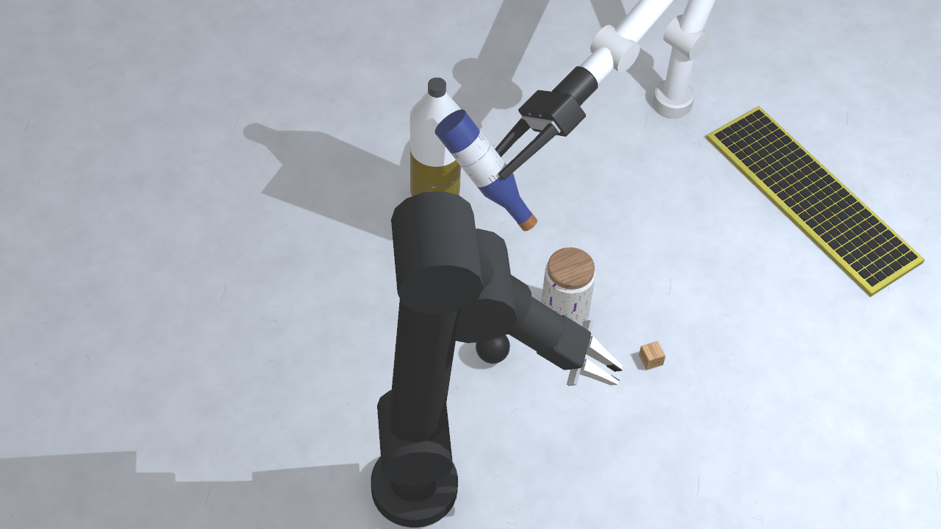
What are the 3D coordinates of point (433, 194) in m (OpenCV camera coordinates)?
(-0.045, -0.085, 1.768)

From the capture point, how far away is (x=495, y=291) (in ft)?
6.07

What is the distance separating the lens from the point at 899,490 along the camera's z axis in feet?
7.57

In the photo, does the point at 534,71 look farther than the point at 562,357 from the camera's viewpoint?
Yes

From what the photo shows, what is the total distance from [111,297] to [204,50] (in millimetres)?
588

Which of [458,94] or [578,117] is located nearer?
[578,117]

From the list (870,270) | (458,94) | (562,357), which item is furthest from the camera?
(458,94)

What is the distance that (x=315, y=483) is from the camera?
2280 mm

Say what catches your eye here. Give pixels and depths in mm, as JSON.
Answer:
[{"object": "block", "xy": [652, 355], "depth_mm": 2403}, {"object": "bottle", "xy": [483, 165], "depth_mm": 2336}]

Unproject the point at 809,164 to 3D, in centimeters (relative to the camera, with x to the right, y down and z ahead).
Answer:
(62.1, -18.2, 267.2)

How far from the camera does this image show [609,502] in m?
2.28

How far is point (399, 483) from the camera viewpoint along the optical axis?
213.9cm

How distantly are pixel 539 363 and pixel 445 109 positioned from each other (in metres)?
0.45

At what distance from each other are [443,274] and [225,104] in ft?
3.75

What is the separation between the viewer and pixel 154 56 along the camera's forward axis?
9.195 ft

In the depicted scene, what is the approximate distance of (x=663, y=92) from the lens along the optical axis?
2742 mm

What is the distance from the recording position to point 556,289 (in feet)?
7.74

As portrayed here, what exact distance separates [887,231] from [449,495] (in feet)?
3.09
